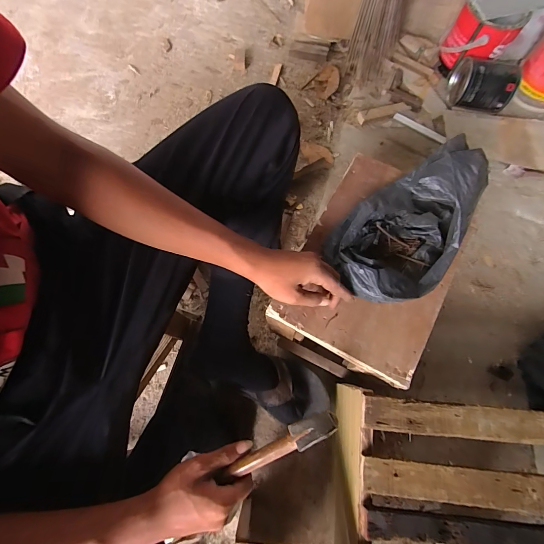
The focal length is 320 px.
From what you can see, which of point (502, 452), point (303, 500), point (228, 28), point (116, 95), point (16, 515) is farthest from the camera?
point (228, 28)

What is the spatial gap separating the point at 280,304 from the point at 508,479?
0.396m

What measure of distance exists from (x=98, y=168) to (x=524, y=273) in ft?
2.816

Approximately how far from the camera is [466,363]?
0.660 metres

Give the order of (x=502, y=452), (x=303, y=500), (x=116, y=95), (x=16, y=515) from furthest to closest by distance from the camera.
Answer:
(x=116, y=95)
(x=502, y=452)
(x=303, y=500)
(x=16, y=515)

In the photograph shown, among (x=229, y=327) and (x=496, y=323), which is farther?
(x=496, y=323)

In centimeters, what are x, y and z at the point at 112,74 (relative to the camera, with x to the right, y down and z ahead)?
(-45.4, -56.0, 90.4)

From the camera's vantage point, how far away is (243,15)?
39.03 inches

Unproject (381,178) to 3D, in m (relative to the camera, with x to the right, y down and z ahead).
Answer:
(0.186, -0.158, 0.539)

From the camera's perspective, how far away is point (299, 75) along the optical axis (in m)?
0.930

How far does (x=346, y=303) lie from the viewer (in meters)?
0.471

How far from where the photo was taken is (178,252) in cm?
39.5

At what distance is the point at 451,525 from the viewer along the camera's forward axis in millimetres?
419

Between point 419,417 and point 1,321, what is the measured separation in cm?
51.9

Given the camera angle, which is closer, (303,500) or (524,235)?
(303,500)

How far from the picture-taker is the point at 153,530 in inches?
13.07

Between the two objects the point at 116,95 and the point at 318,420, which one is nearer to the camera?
the point at 318,420

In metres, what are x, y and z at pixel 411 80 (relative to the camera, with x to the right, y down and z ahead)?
(0.387, -0.529, 0.880)

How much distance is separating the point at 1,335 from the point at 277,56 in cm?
99.2

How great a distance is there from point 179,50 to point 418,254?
0.918 m

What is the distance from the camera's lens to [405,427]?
0.459 meters

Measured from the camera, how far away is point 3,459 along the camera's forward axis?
0.313 metres

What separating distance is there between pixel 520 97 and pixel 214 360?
1064mm
